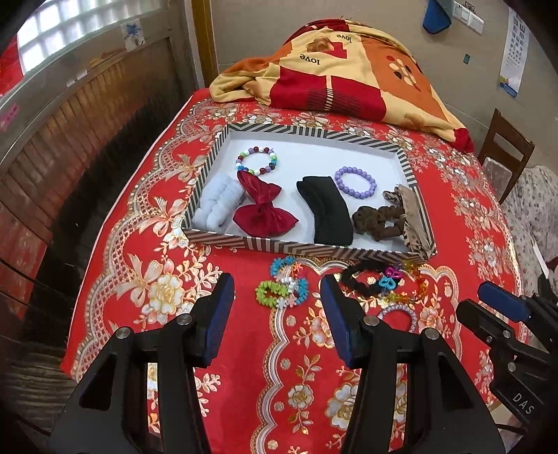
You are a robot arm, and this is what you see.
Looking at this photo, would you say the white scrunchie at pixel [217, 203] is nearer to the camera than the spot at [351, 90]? Yes
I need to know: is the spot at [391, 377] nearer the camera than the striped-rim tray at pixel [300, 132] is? Yes
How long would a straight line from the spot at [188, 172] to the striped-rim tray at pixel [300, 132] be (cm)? Approx. 20.8 cm
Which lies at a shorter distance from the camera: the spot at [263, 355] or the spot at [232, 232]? The spot at [263, 355]
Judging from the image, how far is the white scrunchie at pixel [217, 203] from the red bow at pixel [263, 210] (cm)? Approx. 5.9 cm
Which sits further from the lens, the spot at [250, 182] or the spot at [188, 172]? The spot at [188, 172]
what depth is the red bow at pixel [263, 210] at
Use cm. Approx. 27.2 cm
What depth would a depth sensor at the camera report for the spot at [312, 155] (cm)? Approx. 35.7 cm
